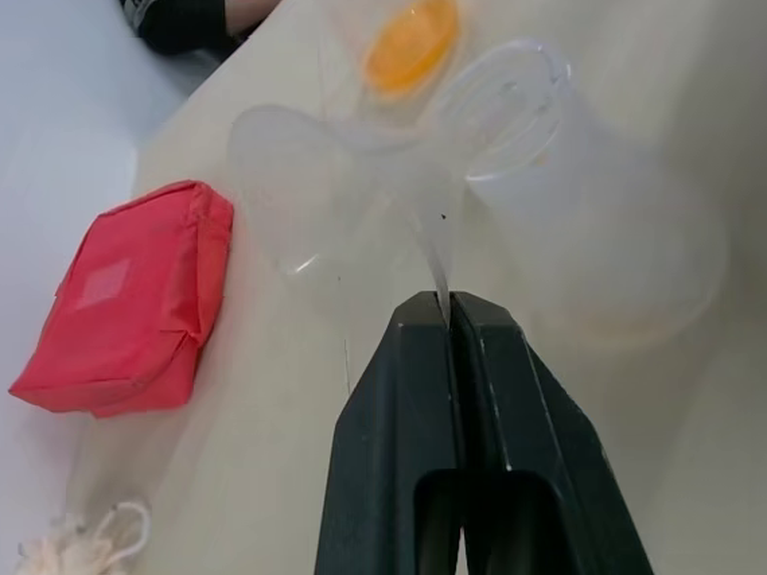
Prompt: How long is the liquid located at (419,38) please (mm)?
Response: 96

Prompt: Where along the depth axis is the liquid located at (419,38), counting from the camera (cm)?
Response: 41.9

